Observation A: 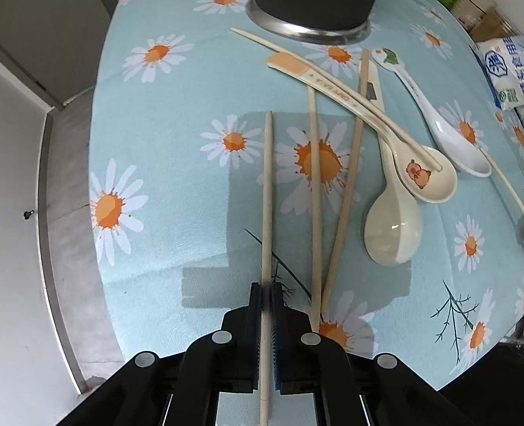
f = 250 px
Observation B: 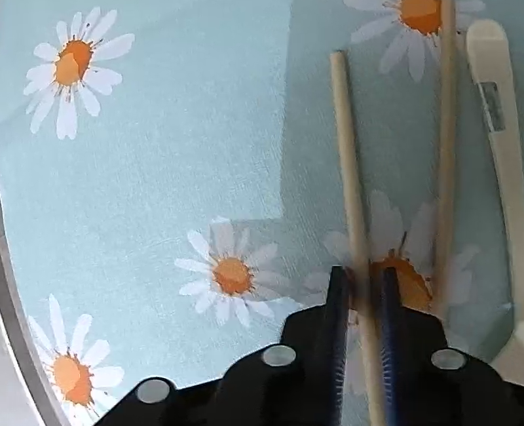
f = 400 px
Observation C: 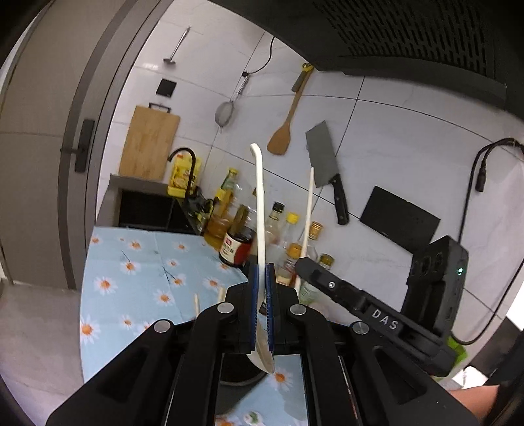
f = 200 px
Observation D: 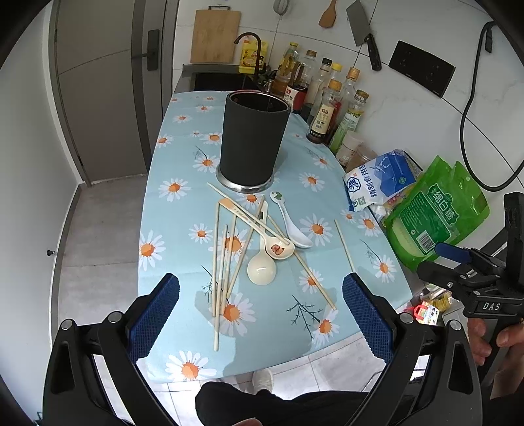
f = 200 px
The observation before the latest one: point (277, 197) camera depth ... 64 centimetres
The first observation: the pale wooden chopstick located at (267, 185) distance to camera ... 14 centimetres
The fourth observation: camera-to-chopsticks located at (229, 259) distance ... 29 centimetres
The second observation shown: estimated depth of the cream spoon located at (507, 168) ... 11 centimetres
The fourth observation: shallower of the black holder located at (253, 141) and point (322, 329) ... point (322, 329)
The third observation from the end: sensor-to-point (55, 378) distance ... 15 centimetres
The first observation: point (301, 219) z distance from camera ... 14 centimetres
